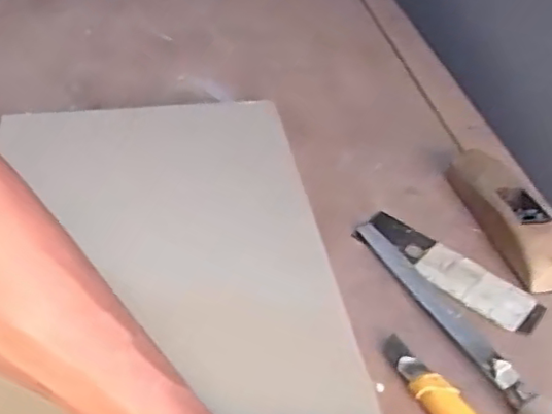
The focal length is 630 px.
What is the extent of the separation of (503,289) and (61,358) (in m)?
0.412

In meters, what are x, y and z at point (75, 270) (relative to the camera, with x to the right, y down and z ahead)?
(-0.093, 0.030, 0.293)

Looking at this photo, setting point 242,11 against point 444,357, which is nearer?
point 444,357

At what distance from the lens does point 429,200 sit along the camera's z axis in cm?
67.5

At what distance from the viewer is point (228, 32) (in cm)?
108.0

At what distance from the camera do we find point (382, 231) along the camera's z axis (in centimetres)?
62.0

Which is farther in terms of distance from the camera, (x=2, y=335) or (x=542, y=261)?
(x=542, y=261)

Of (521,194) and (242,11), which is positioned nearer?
(521,194)

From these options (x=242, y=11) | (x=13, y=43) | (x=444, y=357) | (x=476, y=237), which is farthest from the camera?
(x=242, y=11)

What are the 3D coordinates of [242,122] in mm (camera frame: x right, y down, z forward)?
(-39, -99, 736)

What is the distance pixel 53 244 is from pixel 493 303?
0.401m

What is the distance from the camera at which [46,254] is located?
11.06 inches

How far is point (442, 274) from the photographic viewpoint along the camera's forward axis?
583mm

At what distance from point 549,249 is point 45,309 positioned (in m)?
0.447

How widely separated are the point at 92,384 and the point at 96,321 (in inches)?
1.18

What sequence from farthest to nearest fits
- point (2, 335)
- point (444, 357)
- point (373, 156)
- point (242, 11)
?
1. point (242, 11)
2. point (373, 156)
3. point (444, 357)
4. point (2, 335)

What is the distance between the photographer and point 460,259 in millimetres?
598

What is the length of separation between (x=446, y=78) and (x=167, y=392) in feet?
2.637

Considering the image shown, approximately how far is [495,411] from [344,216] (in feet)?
0.777

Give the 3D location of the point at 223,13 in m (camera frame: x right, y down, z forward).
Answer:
(-0.091, -0.339, 1.107)

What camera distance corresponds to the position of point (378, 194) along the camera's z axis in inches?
26.38

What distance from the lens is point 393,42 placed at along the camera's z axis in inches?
41.23

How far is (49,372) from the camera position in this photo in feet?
0.958
